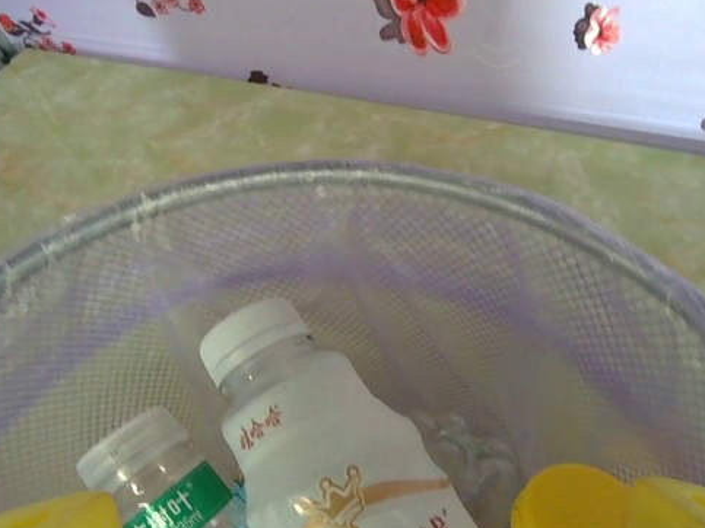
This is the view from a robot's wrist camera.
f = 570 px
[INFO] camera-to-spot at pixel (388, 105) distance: 61.2cm.
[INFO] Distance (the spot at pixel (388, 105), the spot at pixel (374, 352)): 42.7cm.
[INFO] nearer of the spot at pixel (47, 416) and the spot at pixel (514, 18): The spot at pixel (47, 416).
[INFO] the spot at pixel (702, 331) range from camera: 13.6cm.
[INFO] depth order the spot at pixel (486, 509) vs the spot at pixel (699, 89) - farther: The spot at pixel (699, 89).
